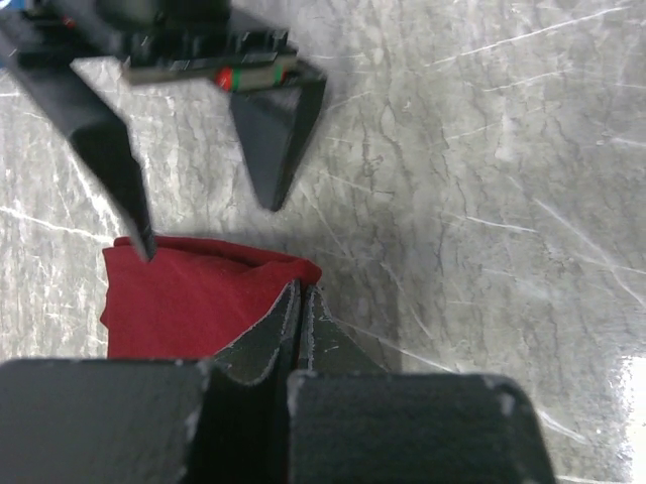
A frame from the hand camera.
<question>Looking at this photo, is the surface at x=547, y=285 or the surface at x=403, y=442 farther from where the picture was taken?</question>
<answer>the surface at x=547, y=285</answer>
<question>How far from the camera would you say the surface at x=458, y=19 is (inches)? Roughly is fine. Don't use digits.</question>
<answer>eight inches</answer>
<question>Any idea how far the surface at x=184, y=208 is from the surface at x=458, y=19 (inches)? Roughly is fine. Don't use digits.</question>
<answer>eight inches</answer>
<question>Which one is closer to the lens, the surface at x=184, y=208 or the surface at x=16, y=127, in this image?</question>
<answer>the surface at x=184, y=208</answer>
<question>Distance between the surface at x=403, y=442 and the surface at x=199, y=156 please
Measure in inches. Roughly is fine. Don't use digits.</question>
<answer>eleven inches</answer>
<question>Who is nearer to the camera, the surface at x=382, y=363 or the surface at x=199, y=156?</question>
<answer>the surface at x=382, y=363</answer>
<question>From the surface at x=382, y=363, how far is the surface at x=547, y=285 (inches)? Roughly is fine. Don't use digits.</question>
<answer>four inches</answer>
